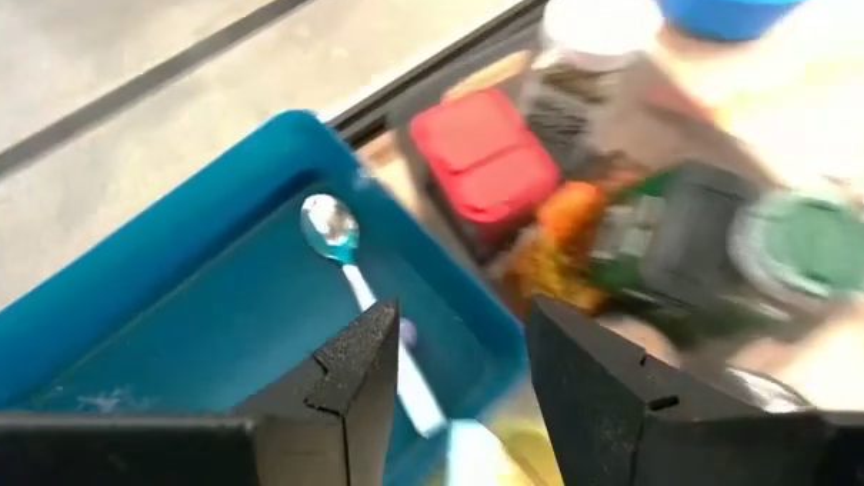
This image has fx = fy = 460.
For the blue bin at [726, 6] to get to the spoon at [329, 226], it must be dragged across the image to the left.
Sliding the blue bin at [726, 6] over to the spoon at [329, 226] would move it in the image in this vertical direction: down.
